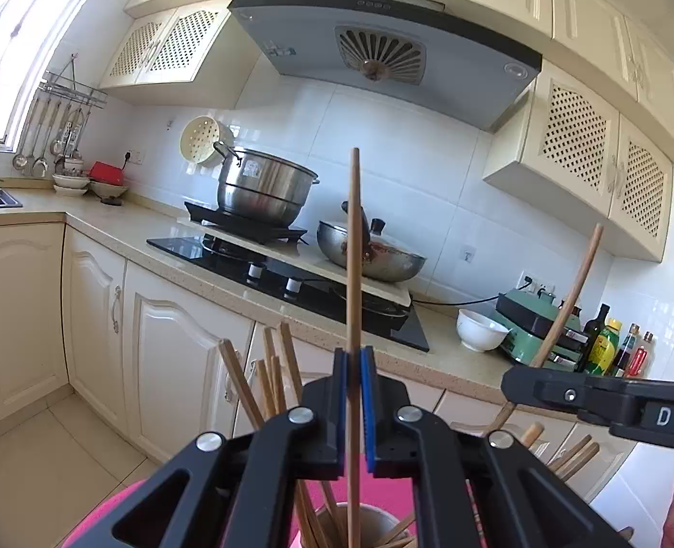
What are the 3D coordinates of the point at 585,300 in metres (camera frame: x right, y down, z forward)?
(1.077, 0.109, 0.947)

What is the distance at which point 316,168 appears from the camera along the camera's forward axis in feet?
3.559

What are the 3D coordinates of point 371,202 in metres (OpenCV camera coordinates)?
(0.125, -0.262, 1.064)

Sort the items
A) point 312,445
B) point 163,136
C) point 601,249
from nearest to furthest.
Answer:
point 312,445 → point 601,249 → point 163,136

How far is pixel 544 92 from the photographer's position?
60.8 centimetres

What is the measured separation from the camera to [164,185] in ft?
4.004

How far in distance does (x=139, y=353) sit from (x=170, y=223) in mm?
550

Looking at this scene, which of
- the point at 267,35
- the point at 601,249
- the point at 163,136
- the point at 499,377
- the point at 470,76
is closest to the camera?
the point at 499,377

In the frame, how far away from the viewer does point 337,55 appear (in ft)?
2.637

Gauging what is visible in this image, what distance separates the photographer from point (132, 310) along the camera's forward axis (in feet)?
2.089

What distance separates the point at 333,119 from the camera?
3.435ft

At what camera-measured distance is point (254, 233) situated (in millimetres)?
727

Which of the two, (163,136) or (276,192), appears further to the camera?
(163,136)

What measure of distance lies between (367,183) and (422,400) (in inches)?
31.15

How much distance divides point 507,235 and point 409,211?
394 millimetres

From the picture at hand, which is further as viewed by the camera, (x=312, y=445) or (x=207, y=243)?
(x=207, y=243)

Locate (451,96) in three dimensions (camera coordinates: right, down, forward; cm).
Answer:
(37.8, -60.6, 82.1)

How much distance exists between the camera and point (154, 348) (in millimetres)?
641

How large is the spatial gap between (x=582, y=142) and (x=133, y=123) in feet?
6.671

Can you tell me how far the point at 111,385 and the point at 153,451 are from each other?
26.2cm

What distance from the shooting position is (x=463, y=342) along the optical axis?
0.715 m

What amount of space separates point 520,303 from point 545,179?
1.220 feet
